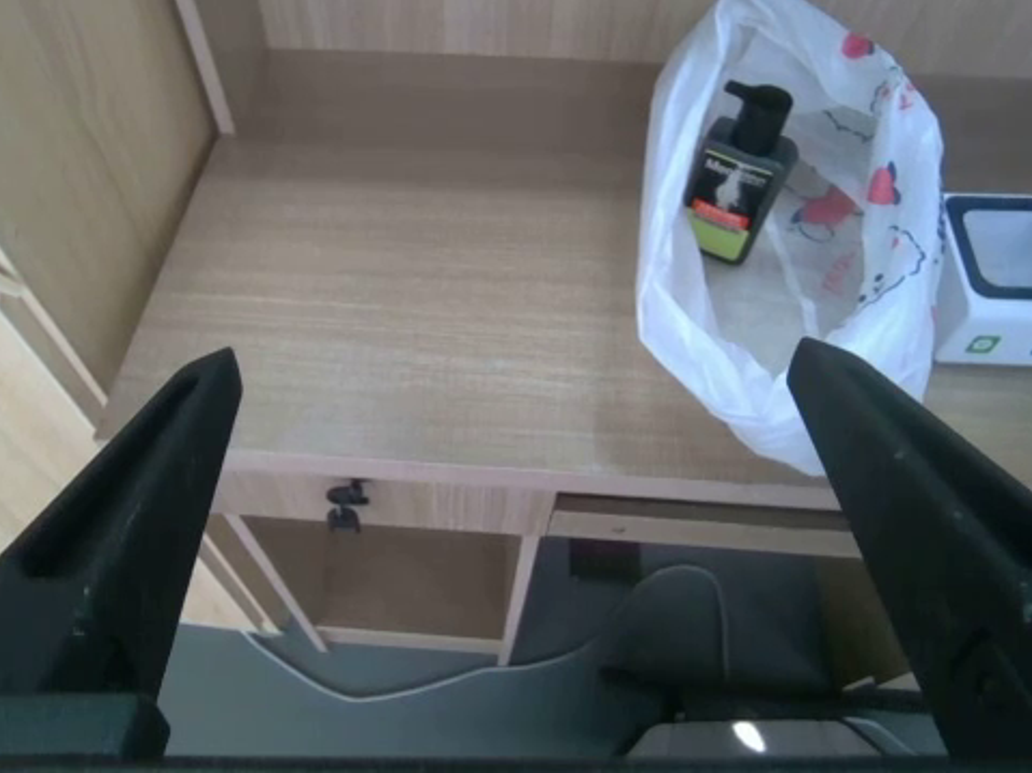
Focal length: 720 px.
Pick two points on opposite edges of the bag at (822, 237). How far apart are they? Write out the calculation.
Real size: about 17.0 cm
Edges: (640, 224), (941, 247)
Size in the image = sqrt((941 - 640)^2 + (247 - 224)^2) = 302 px
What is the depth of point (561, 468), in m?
0.448
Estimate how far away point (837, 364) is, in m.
0.119
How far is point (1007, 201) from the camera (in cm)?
48.6
